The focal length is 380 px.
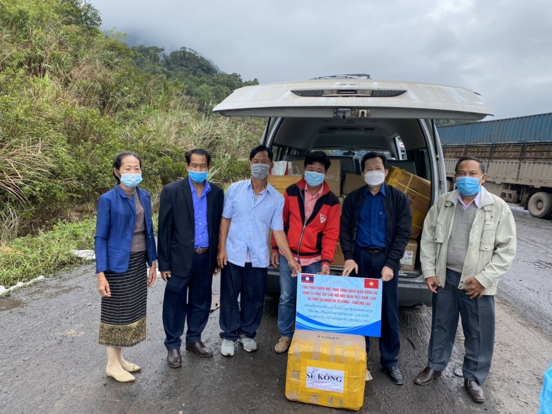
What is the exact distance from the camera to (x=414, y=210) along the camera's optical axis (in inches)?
142

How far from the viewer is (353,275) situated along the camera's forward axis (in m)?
3.09

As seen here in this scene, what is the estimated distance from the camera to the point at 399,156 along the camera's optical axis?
5.55 meters

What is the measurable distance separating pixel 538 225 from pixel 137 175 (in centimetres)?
1129

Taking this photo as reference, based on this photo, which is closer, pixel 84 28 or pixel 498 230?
pixel 498 230

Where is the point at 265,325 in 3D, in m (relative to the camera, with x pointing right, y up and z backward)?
(-0.10, -1.17, -3.74)

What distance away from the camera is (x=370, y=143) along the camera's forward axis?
5770 mm

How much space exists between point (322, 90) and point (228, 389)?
85.4 inches

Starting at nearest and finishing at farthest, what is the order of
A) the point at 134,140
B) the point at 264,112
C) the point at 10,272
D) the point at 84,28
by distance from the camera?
the point at 264,112 < the point at 10,272 < the point at 134,140 < the point at 84,28

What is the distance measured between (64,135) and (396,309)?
6706 millimetres

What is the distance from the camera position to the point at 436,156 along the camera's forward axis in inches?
136

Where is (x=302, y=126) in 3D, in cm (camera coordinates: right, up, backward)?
(32, 98, -463)

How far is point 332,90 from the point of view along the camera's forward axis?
8.30 feet

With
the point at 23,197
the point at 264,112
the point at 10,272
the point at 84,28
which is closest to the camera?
the point at 264,112

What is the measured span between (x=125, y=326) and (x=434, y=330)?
229 centimetres

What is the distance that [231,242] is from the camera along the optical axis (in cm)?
306

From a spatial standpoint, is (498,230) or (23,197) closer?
(498,230)

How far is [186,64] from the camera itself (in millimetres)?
37375

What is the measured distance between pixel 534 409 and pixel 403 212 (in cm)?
158

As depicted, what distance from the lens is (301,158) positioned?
4.64 metres

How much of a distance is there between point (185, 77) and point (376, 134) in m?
27.4

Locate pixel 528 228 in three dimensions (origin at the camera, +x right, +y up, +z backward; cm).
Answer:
(657, -55, -980)

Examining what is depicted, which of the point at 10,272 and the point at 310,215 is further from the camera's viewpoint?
the point at 10,272
